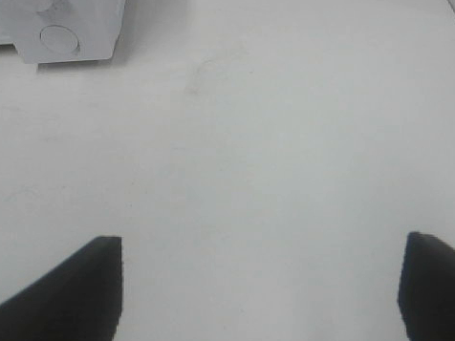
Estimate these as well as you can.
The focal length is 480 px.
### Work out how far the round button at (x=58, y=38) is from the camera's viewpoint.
Roughly 48.2 cm

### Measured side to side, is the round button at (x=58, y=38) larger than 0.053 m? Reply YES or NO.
NO

